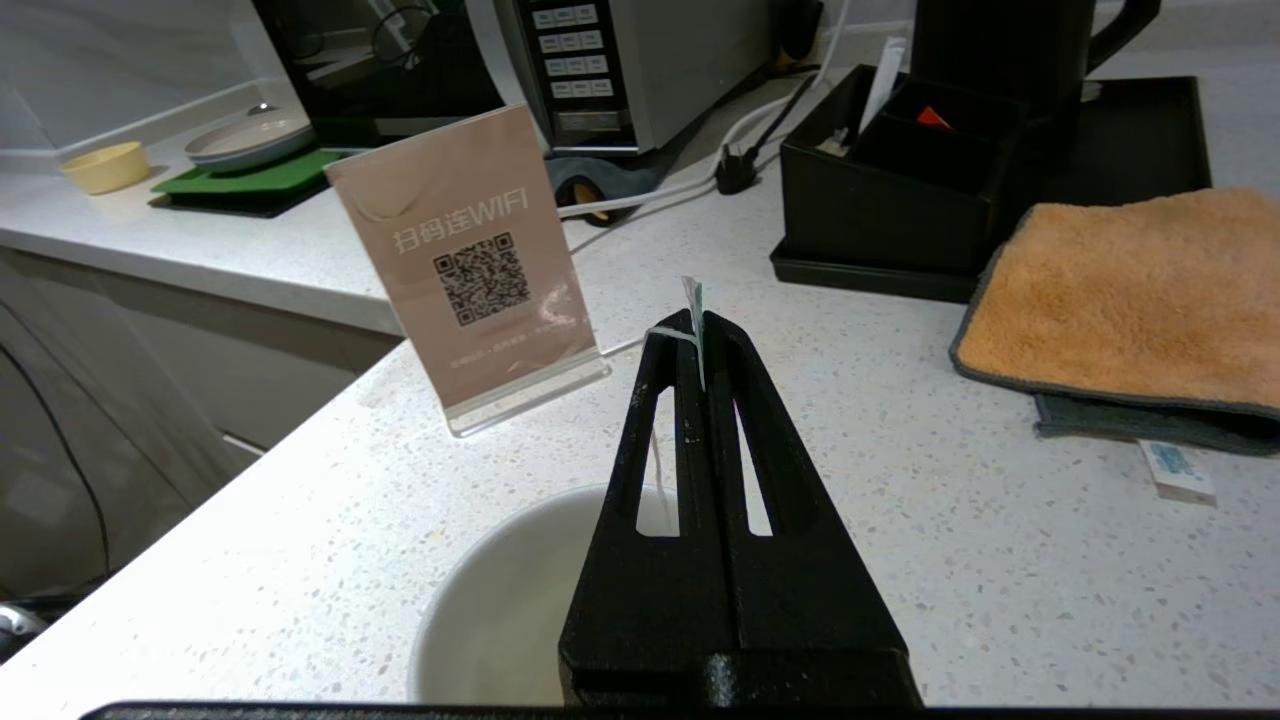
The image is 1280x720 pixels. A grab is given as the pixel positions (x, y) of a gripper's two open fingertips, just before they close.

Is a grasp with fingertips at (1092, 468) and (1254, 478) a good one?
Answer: Yes

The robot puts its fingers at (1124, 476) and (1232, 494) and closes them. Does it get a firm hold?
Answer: Yes

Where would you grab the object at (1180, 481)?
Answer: [[1106, 474], [1236, 472]]

